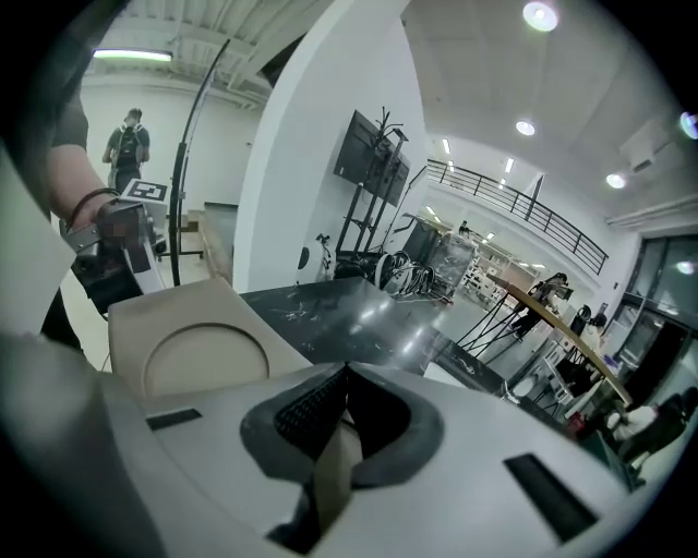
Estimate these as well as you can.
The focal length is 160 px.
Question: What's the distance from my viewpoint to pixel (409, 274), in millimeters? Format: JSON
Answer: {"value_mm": 1733}

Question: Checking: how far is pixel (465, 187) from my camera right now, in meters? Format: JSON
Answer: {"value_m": 4.596}

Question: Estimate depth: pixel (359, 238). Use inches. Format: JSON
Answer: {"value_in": 77.0}

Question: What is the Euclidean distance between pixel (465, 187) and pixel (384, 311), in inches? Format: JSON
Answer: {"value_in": 266.1}

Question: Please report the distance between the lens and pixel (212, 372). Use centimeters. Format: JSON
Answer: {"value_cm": 8.0}

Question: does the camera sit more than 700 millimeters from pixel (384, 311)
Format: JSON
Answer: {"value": false}

